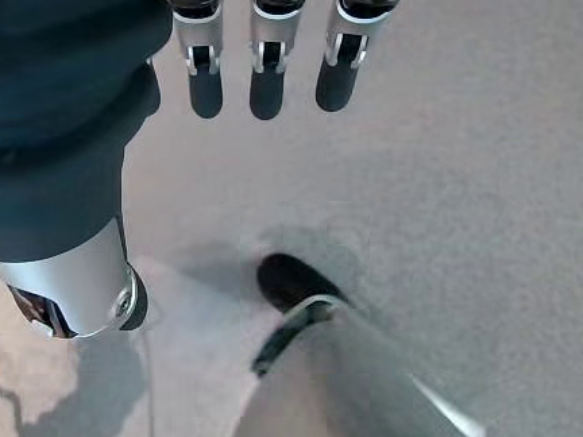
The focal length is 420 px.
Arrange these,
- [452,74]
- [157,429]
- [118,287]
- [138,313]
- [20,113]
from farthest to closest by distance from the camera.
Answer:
1. [452,74]
2. [157,429]
3. [138,313]
4. [118,287]
5. [20,113]

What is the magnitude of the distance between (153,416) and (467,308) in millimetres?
417

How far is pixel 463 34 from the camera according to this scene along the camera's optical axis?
619 millimetres

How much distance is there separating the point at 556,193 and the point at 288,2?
54.0cm

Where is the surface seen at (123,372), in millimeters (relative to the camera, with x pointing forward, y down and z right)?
(556, 209, -226)

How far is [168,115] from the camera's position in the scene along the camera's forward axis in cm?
61.3

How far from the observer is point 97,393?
553 millimetres

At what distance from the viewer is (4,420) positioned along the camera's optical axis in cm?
54.9

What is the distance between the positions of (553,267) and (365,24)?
52.2 centimetres

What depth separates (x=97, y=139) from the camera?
0.079 meters

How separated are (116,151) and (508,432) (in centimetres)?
59.1

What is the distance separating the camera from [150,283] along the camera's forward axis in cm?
57.5

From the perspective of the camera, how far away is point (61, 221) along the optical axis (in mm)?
91

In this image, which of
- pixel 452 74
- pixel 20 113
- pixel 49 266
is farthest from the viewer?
pixel 452 74

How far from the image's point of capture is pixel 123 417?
54.8 cm

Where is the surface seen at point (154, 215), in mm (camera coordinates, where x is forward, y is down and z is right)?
(590, -5, -196)

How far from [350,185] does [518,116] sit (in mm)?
227

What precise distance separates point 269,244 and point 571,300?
0.356 meters

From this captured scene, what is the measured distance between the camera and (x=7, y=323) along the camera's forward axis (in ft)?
1.872

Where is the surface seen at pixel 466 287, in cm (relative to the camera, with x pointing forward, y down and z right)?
(56.6, 8.3, 20.8)

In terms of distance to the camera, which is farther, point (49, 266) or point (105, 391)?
point (105, 391)

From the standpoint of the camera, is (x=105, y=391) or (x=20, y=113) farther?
(x=105, y=391)

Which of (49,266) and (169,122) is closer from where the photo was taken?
(49,266)
